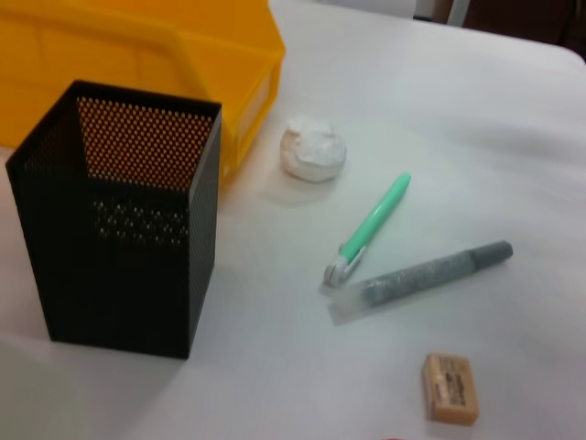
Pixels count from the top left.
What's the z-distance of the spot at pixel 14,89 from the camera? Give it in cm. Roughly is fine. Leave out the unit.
36

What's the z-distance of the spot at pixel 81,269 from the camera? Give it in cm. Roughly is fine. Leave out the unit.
25

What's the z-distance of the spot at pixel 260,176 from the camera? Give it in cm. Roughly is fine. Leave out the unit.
41

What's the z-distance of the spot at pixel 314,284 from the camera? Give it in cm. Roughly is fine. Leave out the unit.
33

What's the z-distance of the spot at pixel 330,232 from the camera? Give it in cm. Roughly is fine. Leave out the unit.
37

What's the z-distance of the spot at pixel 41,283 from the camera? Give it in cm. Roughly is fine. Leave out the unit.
25

